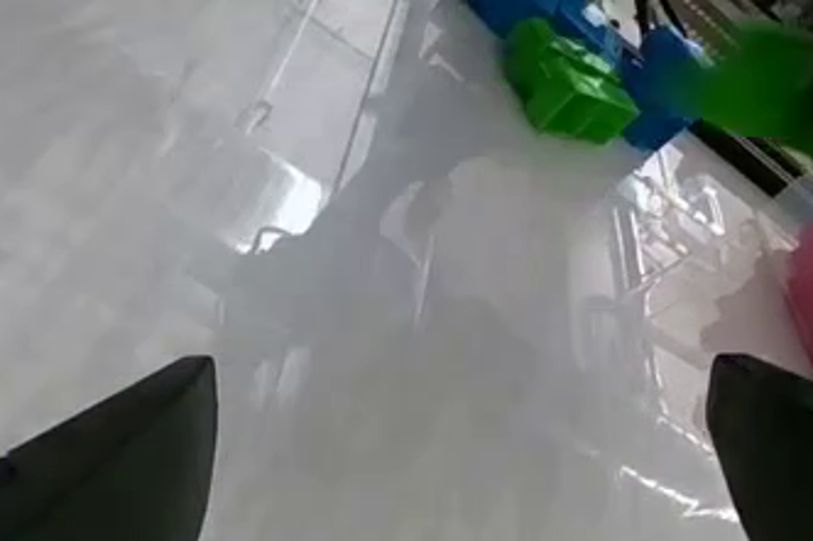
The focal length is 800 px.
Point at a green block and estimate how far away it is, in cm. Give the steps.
Position in the image: (581, 108)
Opposite edges: (507, 52), (623, 130)
Apparent size = √((623 - 507)² + (130 - 52)²) = 140 px
Actual size ≈ 8.2 cm
Depth = focal length × actual size / apparent size = 800 × 8.2 / 140 = 46.9 cm
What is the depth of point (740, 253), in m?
0.517
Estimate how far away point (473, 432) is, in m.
0.267
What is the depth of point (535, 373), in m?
0.308
